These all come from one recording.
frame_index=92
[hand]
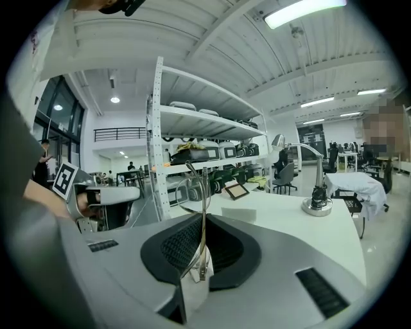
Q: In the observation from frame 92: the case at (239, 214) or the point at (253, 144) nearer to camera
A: The case at (239, 214)
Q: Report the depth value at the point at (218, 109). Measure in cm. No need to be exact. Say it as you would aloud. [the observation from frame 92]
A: One hundred forty centimetres
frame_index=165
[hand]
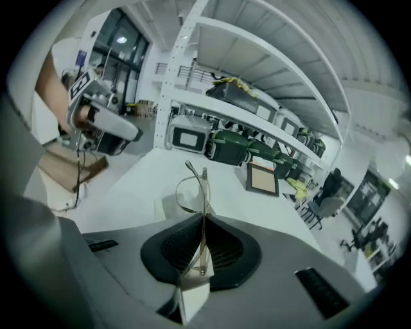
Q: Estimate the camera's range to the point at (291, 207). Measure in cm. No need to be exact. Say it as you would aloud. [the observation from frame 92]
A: Thirty-seven centimetres
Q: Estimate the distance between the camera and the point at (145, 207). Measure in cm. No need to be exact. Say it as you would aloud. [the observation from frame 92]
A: One hundred sixty-five centimetres
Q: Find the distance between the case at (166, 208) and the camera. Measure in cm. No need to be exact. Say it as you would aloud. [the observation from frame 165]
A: Seventeen centimetres
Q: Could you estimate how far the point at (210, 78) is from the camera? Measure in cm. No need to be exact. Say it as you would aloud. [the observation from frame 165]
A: Four hundred forty-seven centimetres
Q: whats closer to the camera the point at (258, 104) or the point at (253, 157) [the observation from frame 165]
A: The point at (253, 157)
